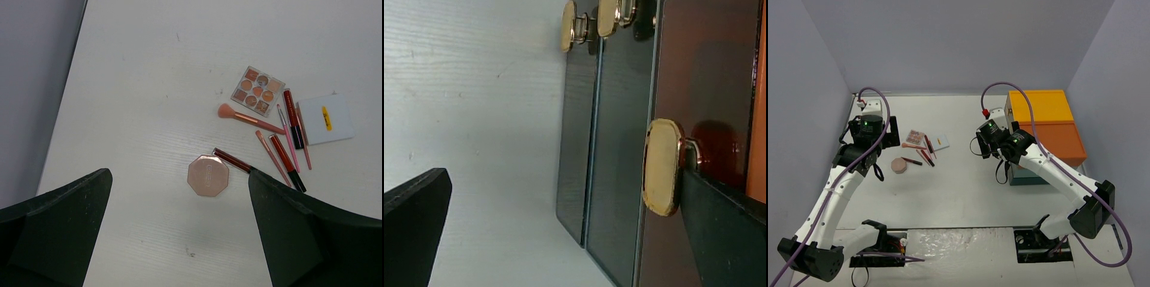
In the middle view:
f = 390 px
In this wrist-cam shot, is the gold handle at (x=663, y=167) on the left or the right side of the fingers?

right

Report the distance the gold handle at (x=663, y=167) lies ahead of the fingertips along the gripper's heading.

0.7 centimetres

